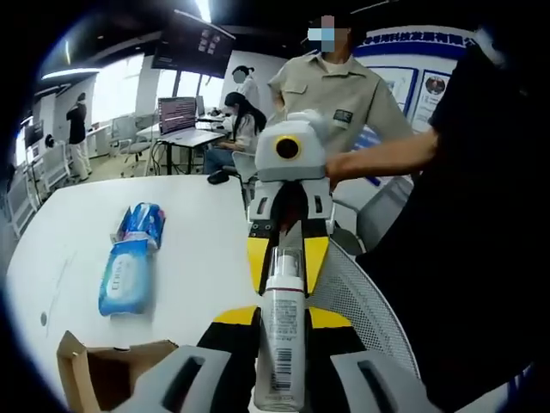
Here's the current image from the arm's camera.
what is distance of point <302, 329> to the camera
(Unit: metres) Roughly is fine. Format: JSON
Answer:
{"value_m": 0.09}
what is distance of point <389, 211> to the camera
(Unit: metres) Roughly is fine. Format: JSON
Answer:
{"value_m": 0.89}
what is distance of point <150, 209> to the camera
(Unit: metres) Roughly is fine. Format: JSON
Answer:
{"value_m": 0.37}
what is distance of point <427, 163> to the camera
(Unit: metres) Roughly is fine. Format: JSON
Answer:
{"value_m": 0.27}
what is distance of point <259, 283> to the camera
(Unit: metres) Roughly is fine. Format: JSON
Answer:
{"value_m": 0.14}
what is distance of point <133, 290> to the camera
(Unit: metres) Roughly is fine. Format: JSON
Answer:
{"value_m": 0.23}
